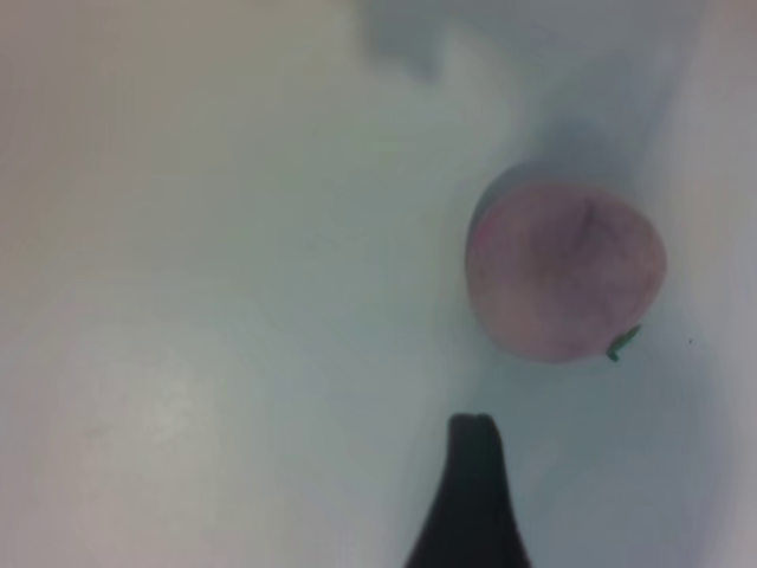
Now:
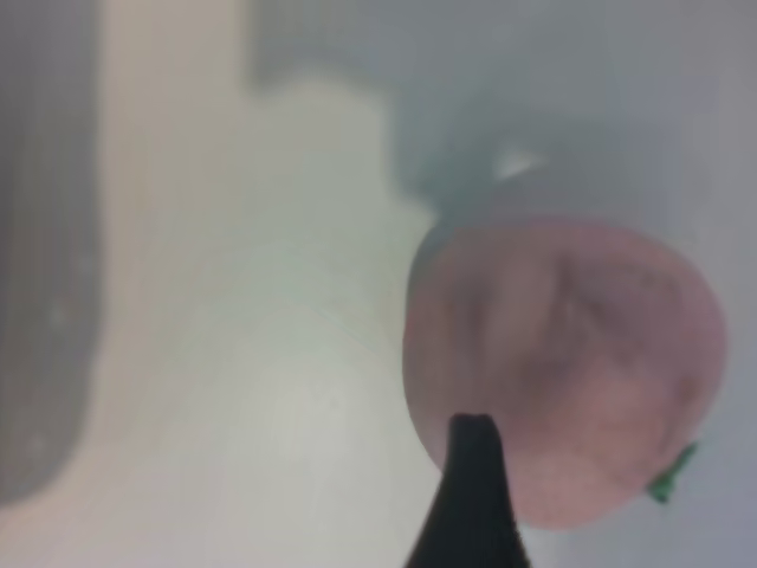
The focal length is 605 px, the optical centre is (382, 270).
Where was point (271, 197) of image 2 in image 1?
[390, 158]
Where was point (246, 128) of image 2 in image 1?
[386, 107]
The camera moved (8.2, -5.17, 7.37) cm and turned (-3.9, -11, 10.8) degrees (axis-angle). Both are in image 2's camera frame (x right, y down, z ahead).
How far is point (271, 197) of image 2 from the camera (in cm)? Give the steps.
Match in image 1: (390, 158)
Lens distortion: small
Without the rotation = (390, 158) rotated by (3.9, 11, -10.8) degrees = (482, 102)
Disparity in x = 482 - 271 = 211 px
Pixels from centre = 482 - 382 = 100 px
Depth = (focal length · move right - pixels from centre · move ahead) / disparity = (605 · 8.2 - 100 · 7.37) / 211 = (4961 - 737) / 211 = 4224 / 211 = 20.0 cm
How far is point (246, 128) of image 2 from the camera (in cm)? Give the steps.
Match in image 1: (386, 107)
Lens distortion: small
Without the rotation = (386, 107) rotated by (3.9, 11, -10.8) degrees = (468, 50)
Disparity in x = 468 - 246 = 222 px
Pixels from centre = 468 - 382 = 86 px
Depth = (focal length · move right - pixels from centre · move ahead) / disparity = (605 · 8.2 - 86 · 7.37) / 222 = (4961 - 633.82) / 222 = 4327.18 / 222 = 19.5 cm
